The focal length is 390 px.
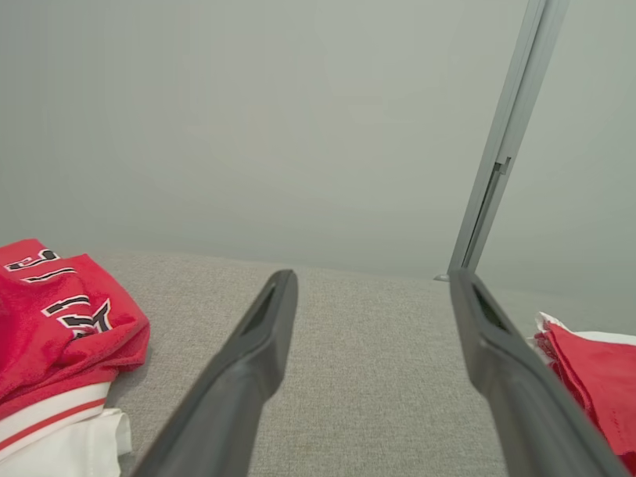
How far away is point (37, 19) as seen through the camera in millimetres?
601

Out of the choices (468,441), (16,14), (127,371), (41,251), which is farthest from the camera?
(16,14)

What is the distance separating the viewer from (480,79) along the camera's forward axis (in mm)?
623

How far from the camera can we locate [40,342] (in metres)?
0.235

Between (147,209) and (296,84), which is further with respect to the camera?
(147,209)

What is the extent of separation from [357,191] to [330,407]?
0.490 m

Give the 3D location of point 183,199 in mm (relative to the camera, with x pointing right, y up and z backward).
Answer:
(-231, 68, -718)

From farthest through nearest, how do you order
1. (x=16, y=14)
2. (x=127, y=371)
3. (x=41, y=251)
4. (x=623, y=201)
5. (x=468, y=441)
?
(x=623, y=201), (x=16, y=14), (x=41, y=251), (x=127, y=371), (x=468, y=441)

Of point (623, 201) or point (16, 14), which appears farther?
point (623, 201)

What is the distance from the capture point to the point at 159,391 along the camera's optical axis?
272 millimetres

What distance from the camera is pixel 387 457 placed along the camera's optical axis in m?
0.236

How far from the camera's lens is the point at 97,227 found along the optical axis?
2.425 ft

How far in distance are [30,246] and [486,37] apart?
2.170 ft

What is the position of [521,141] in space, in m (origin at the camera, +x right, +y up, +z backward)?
(0.381, 0.183, -0.669)

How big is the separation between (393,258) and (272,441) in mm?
561

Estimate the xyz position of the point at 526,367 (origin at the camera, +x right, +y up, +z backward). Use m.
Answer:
(0.039, -0.024, -0.067)

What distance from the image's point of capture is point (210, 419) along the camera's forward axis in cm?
6.7

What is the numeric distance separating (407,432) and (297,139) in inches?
20.58

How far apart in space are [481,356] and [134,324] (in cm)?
25.0

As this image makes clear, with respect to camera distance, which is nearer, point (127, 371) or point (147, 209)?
point (127, 371)

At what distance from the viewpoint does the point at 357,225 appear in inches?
29.05

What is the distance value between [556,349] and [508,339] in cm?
25.3

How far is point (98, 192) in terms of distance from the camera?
0.712 metres
